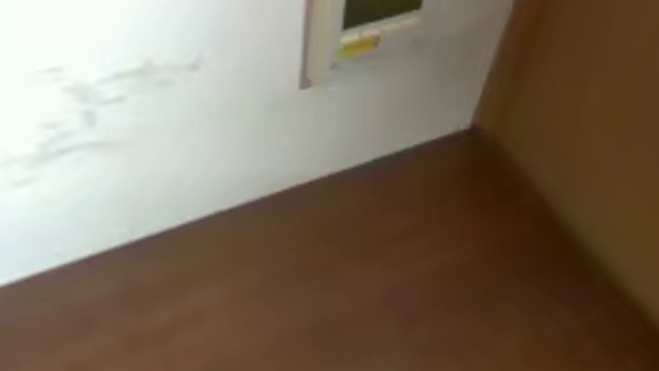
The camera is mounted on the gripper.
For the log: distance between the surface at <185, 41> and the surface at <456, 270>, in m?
~0.333 metres
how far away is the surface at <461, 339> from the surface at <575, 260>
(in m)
~0.165 metres
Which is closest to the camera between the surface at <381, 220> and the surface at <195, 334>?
The surface at <195, 334>
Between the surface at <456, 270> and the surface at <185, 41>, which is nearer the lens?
The surface at <185, 41>
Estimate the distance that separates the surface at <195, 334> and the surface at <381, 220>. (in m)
~0.222 metres
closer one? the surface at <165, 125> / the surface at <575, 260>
The surface at <165, 125>
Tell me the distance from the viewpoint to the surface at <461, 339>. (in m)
~0.719 metres
